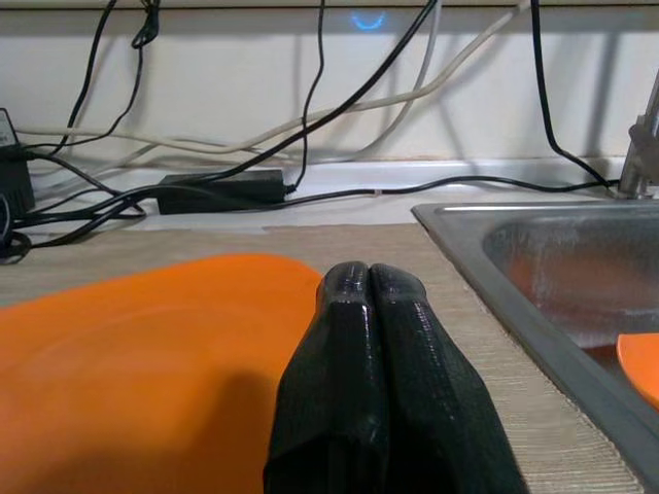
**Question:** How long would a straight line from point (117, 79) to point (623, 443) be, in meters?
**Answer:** 0.521

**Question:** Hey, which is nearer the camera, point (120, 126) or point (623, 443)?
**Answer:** point (623, 443)

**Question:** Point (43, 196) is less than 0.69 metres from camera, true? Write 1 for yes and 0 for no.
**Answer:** 1

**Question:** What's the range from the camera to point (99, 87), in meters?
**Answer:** 0.454

